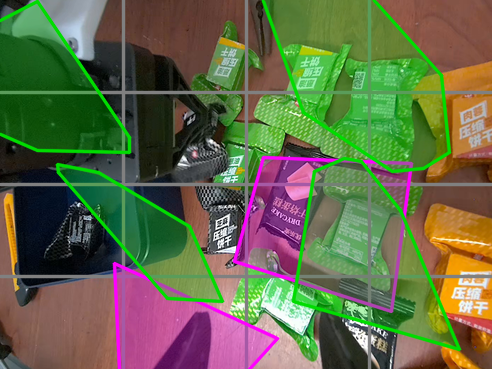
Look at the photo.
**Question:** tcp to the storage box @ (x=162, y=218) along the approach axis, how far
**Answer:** 132 mm

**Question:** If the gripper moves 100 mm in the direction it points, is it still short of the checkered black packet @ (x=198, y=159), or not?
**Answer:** yep

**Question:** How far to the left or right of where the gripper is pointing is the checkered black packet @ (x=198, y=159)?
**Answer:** left by 67 mm

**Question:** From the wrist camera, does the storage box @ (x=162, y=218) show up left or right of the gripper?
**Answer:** left

